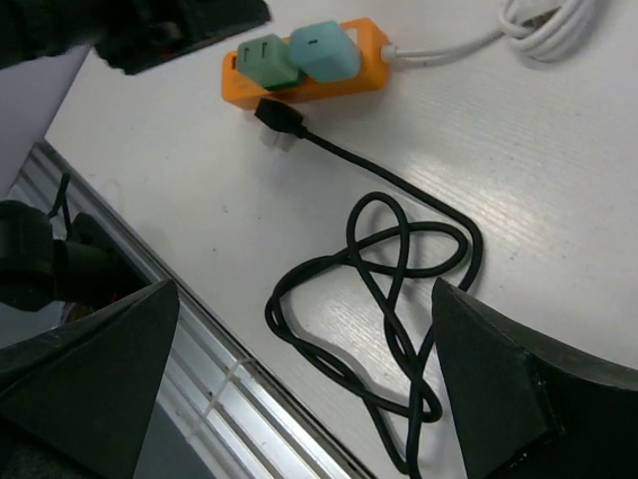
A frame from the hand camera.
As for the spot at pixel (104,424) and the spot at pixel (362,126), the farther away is the spot at pixel (362,126).
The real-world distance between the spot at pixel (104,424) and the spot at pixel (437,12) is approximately 37.5 centimeters.
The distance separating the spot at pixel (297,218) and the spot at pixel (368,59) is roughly 14.2 centimeters.
